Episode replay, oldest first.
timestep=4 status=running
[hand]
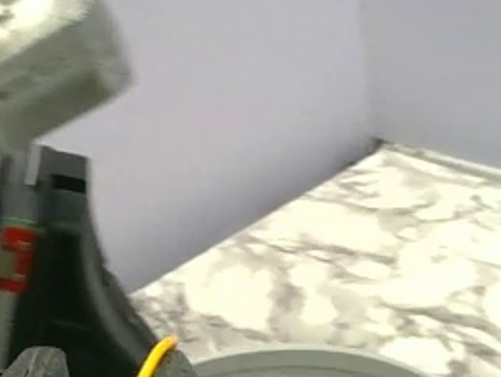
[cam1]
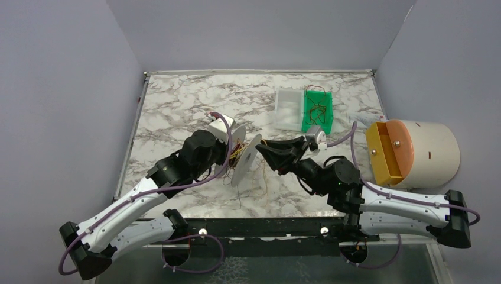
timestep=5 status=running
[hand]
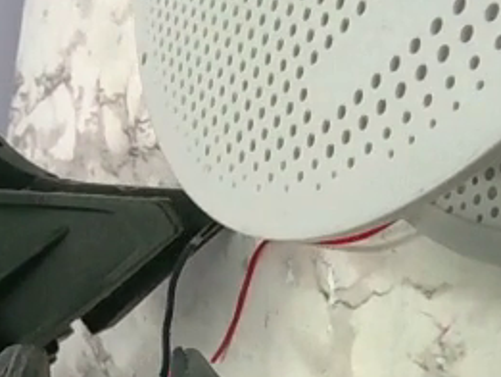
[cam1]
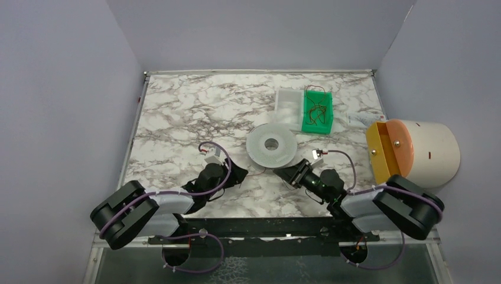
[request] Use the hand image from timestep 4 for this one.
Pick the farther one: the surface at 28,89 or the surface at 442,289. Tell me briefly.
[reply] That would be the surface at 442,289.
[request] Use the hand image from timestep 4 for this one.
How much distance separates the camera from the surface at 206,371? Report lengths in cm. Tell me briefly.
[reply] I'd estimate 28.6 cm.
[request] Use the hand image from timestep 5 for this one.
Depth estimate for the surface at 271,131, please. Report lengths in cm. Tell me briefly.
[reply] The depth is 15.8 cm.
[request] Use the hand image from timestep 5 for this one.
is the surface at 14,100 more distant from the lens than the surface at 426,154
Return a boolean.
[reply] True
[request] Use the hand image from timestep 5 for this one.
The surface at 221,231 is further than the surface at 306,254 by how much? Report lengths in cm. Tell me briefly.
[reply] That's about 5.5 cm.
